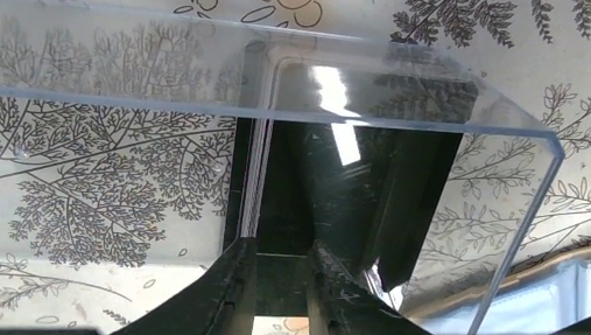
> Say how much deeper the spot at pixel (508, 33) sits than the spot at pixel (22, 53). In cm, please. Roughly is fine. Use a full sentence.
Along the depth axis, the spot at pixel (508, 33) lies beyond the spot at pixel (22, 53) by 2cm.
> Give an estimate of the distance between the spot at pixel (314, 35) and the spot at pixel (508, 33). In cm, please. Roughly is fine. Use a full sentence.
The vector from the spot at pixel (314, 35) to the spot at pixel (508, 33) has a length of 6cm.
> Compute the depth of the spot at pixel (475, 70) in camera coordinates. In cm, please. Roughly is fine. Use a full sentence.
Seen from the camera, the spot at pixel (475, 70) lies at a depth of 16cm.
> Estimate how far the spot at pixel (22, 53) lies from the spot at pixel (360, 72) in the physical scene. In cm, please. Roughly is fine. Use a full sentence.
A string stretched from the spot at pixel (360, 72) to the spot at pixel (22, 53) would measure 9cm.
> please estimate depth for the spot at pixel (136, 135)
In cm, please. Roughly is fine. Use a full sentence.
The estimated depth of the spot at pixel (136, 135) from the camera is 16cm.
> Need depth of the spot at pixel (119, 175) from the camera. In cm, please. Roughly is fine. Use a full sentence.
Relative to the camera, the spot at pixel (119, 175) sits at a depth of 16cm.
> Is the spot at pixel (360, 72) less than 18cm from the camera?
Yes
